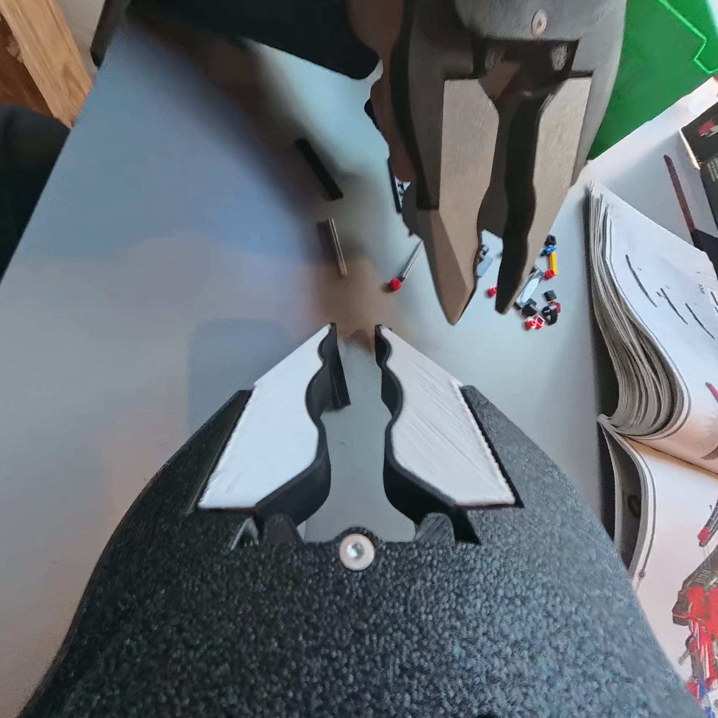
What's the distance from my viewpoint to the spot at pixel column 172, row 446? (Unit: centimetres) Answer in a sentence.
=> The depth is 13.2 cm.
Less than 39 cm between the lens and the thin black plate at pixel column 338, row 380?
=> yes
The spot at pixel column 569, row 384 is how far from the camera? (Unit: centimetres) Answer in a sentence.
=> The spot at pixel column 569, row 384 sits about 22.6 cm away.
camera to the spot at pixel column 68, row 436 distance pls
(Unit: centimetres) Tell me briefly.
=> 12.1 cm, roughly.
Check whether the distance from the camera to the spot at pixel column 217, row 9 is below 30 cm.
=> yes
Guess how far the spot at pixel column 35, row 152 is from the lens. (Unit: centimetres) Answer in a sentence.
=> That's 24.0 cm.
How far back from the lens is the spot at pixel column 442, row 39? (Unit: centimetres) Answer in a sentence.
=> I'd say 10.0 cm.
